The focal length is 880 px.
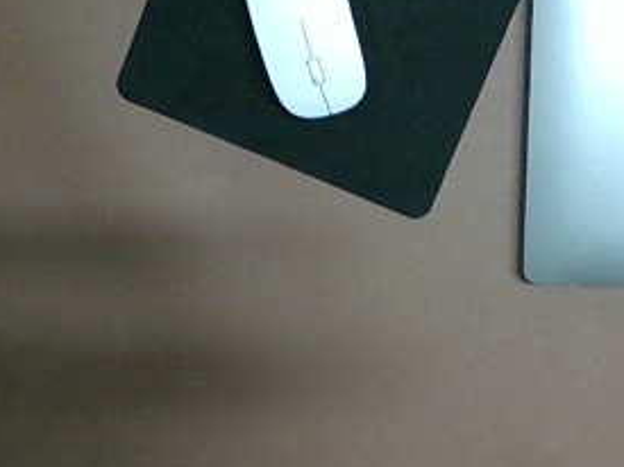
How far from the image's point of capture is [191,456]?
23.27 inches

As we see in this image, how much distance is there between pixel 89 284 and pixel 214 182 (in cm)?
10.5

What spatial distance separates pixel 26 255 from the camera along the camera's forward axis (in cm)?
58.4

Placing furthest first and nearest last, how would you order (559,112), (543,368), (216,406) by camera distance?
(216,406) > (543,368) > (559,112)

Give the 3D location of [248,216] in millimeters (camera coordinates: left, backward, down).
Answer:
(38, -557, -11)

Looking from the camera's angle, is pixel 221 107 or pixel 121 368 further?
pixel 121 368

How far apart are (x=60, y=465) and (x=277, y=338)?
0.562 feet

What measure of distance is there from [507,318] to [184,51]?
257 millimetres

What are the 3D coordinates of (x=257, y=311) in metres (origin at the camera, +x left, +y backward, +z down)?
(0.033, -0.567, 0.049)

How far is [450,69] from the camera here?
0.52 m

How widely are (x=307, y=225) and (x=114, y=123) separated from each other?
13.4 centimetres

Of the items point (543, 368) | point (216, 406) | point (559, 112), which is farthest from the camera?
point (216, 406)

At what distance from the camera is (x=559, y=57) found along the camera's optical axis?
0.50 m

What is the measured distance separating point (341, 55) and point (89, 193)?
183 mm

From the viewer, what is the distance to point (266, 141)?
546mm

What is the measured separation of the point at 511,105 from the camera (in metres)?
0.52

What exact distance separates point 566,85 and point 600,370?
0.594ft

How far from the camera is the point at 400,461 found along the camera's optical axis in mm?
570

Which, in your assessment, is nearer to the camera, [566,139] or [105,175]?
[566,139]

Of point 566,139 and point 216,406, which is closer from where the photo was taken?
point 566,139

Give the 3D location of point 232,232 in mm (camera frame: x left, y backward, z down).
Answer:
(48, -560, -1)

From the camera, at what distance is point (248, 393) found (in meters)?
0.58

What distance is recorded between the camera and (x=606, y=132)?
0.51m
